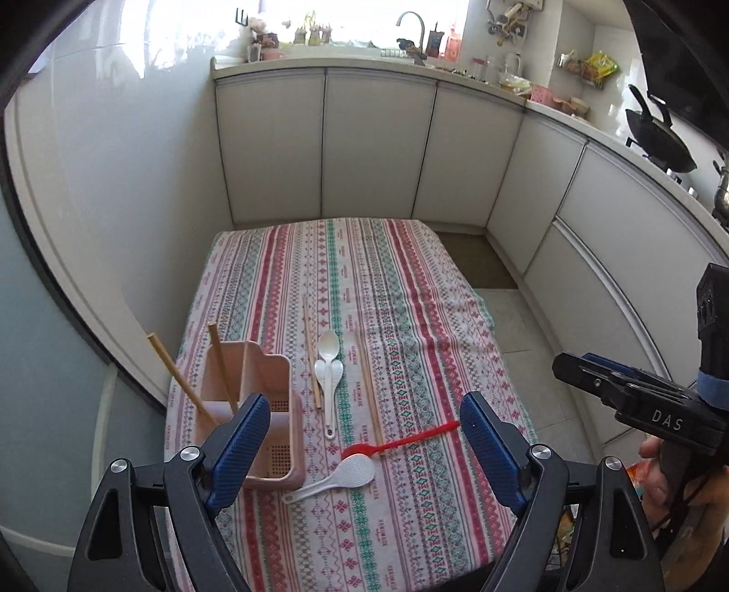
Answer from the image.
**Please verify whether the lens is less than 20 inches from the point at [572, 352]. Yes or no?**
no

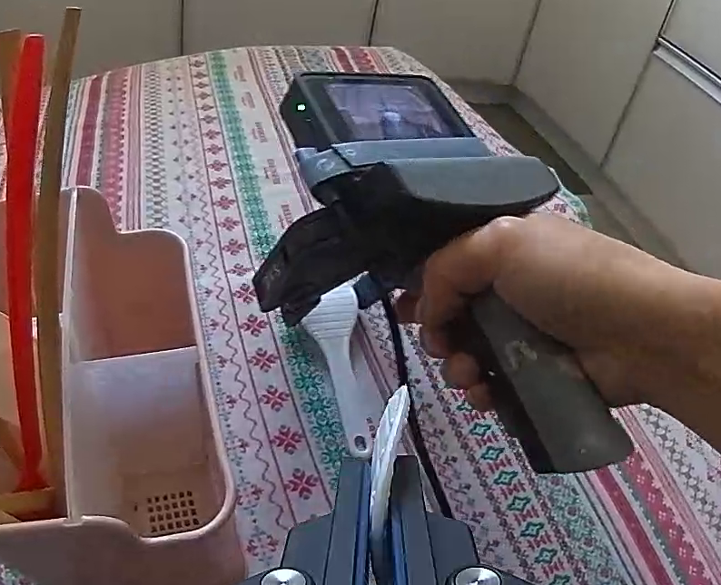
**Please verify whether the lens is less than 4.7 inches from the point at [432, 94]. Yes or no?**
no

